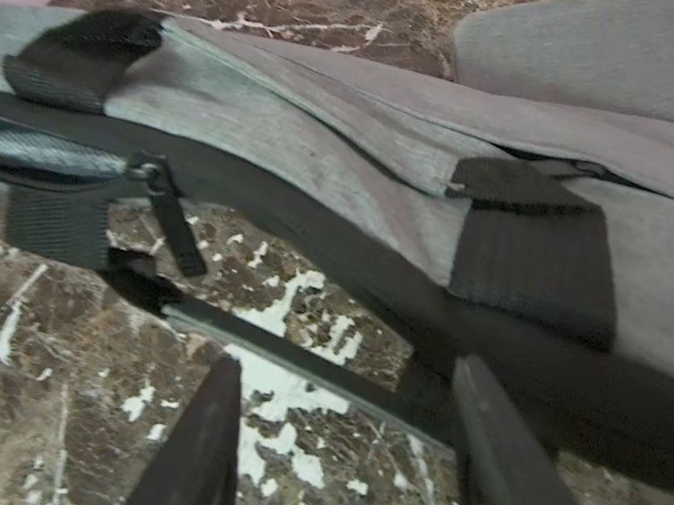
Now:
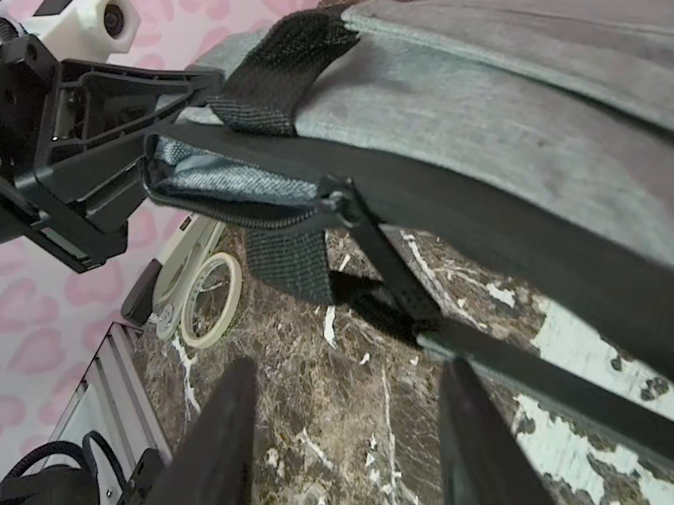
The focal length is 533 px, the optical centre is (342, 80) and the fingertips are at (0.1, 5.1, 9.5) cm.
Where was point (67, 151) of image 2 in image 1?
out of view
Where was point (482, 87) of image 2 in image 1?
[274, 110]
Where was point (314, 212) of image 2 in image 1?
[115, 181]
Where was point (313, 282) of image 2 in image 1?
[86, 248]
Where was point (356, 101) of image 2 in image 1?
[167, 98]
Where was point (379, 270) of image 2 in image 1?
[158, 239]
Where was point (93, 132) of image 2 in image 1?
out of view
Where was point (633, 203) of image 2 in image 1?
[361, 200]
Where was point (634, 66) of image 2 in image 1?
[367, 120]
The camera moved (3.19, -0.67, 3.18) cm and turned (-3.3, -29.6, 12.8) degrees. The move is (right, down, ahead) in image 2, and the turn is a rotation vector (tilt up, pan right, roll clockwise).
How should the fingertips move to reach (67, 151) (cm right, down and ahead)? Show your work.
Same point in image 1: out of view, so can't triangulate
Depth by eye: about 22.5 cm
Right of the camera: about -11.6 cm
Down from the camera: about 2.8 cm
Offset = (right, down, depth) - fingertips = (-11.6, 2.8, 22.5) - (0.1, 5.1, 9.5) = (-11.7, -2.3, 13.0) cm
Between the fingers? no
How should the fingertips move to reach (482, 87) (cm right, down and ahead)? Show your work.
Same point in image 1: (274, 110)
Lens distortion: small
Without the rotation = (274, 110) rotated by (3.3, 29.6, -12.8) degrees = (564, 62)
Parallax in x = 564 - 482 = 82 px
Pixels from centre = 564 - 342 = 222 px
Depth = (focal length * move right - pixels from centre * move ahead) / parallax = (533 * 3.19 - 222 * 3.18) / 82 = (1700.27 - 705.96) / 82 = 994.31 / 82 = 12.1 cm
Right of the camera = (x - centre x) * depth / focal length = (482 - 342) * 12.1 / 533 = 3.2 cm
Down from the camera = (y - centre y) * depth / focal length = (87 - 80) * 12.1 / 533 = 0.2 cm
Offset = (right, down, depth) - fingertips = (3.2, 0.2, 12.1) - (0.1, 5.1, 9.5) = (3.1, -4.9, 2.6) cm
Between the fingers? no
